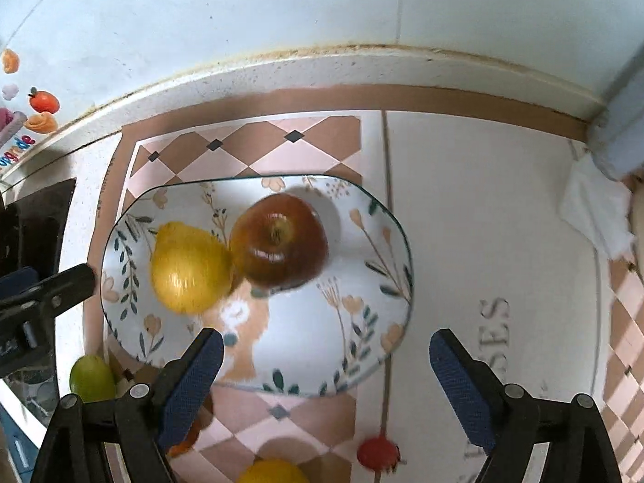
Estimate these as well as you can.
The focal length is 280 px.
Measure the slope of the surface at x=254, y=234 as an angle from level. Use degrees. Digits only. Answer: 7
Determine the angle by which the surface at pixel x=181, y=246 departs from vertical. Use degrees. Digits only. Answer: 71
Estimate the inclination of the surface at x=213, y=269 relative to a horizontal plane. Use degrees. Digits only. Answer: 61
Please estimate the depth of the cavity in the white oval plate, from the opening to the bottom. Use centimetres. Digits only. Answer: 2.1
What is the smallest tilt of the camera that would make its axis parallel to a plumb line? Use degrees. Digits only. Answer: 15
